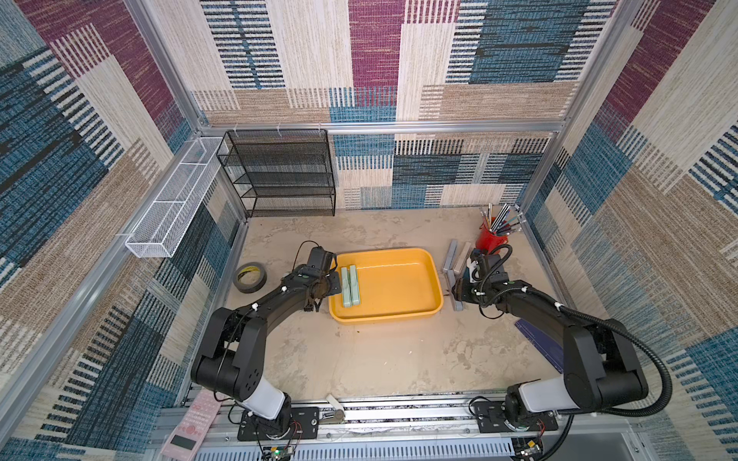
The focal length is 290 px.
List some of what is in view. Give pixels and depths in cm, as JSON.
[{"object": "pink calculator device", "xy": [190, 431], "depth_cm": 73.0}, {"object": "white wire mesh basket", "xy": [161, 229], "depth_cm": 72.1}, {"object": "black wire mesh shelf", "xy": [272, 172], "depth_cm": 111.0}, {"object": "black yellow tape roll", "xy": [249, 278], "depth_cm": 103.1}]
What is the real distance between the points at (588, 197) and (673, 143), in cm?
26.9
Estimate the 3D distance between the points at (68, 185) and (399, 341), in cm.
84.0
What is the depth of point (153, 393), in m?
0.75
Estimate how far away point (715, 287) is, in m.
0.56
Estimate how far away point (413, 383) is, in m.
0.81
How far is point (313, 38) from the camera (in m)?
0.77
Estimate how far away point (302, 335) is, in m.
0.90
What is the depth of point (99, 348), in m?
0.60
